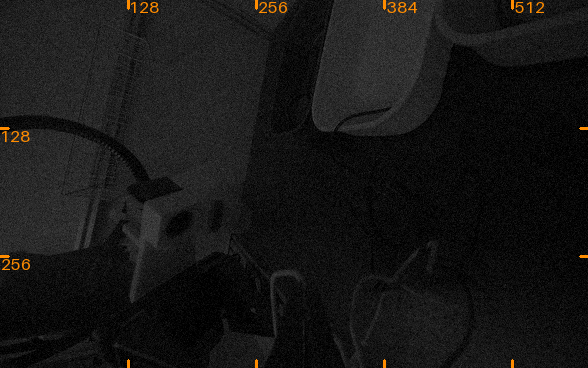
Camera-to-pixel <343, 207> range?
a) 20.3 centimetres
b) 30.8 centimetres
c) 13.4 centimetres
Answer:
b
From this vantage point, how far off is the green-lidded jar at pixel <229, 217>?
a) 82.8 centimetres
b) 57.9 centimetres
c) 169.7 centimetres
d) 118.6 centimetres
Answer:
b
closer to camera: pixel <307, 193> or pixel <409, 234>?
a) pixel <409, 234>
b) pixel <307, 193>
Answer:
a
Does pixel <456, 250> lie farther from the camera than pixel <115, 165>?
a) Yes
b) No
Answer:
b
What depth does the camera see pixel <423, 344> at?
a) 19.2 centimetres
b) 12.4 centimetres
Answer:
a
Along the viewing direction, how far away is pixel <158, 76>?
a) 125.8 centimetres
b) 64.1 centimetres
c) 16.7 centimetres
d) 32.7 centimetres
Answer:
b
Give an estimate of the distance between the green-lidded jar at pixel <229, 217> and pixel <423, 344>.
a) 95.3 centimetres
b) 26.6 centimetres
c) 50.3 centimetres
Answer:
c
